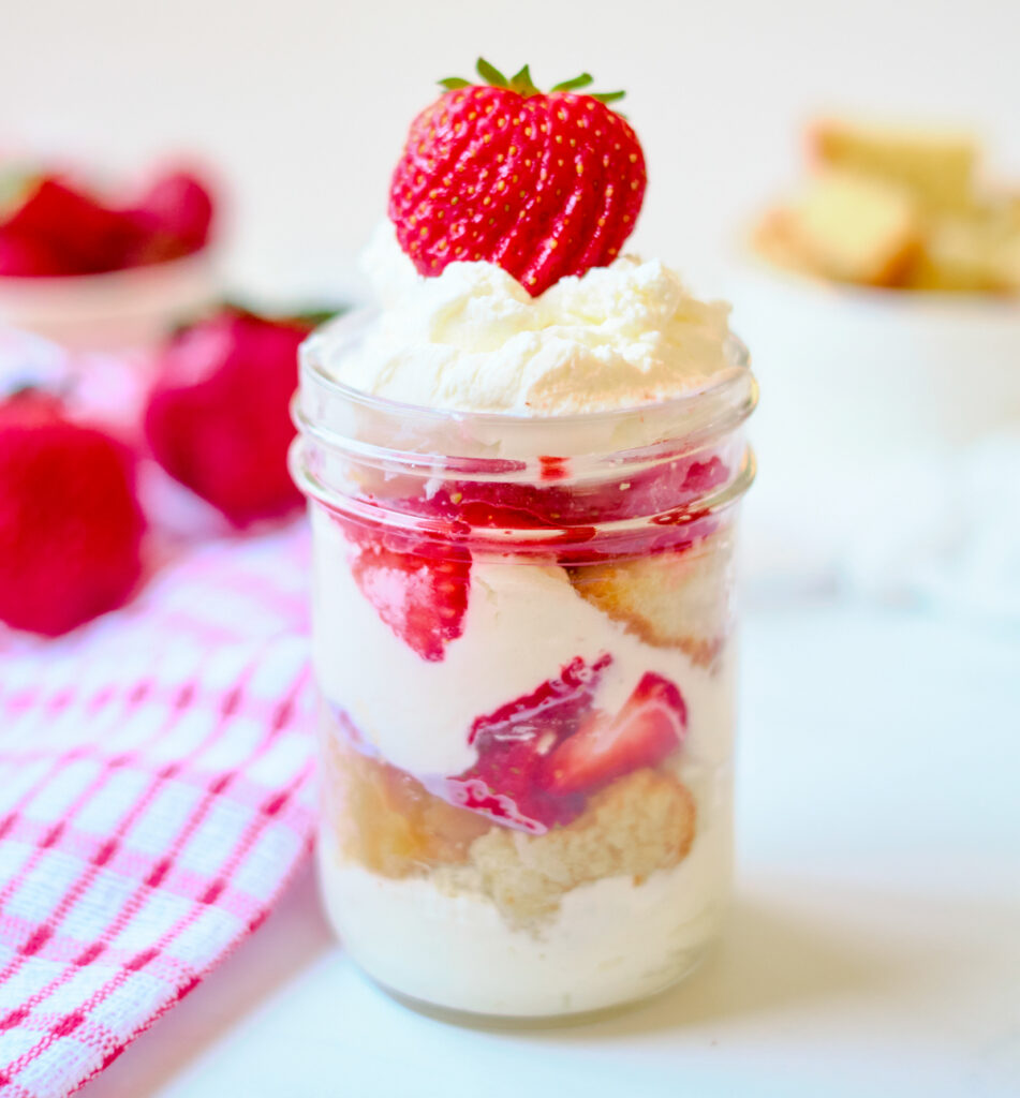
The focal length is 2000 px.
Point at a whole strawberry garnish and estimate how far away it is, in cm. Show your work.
Location: (517, 179)
Opposite edges: (389, 188), (642, 173)
Size in pixels = √((642 − 389)² + (188 − 173)²) = 253 px
True size ≈ 3.9 cm
Distance = focal length × true size ÷ size in pixels = 2000 × 3.9 ÷ 253 = 30.8 cm
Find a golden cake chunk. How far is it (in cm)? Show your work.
Location: (589, 847)
Opposite edges: (483, 888), (692, 803)
Size in pixels = √((692 − 483)² + (888 − 803)²) = 226 px
True size ≈ 3.5 cm
Distance = focal length × true size ÷ size in pixels = 2000 × 3.5 ÷ 226 = 31.0 cm
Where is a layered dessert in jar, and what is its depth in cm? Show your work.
Location: (522, 577)
Opposite edges: (522, 70), (529, 1018)
Size in pixels = √((529 − 522)² + (1018 − 70)²) = 948 px
True size ≈ 14.6 cm
Distance = focal length × true size ÷ size in pixels = 2000 × 14.6 ÷ 948 = 30.8 cm
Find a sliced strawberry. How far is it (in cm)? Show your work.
Location: (527, 752)
Opposite edges: (490, 816), (604, 655)
Size in pixels = √((604 − 490)² + (816 − 655)²) = 197 px
True size ≈ 3.0 cm
Distance = focal length × true size ÷ size in pixels = 2000 × 3.0 ÷ 197 = 30.5 cm
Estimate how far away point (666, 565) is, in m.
0.304
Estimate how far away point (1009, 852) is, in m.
0.366
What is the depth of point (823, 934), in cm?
34.4
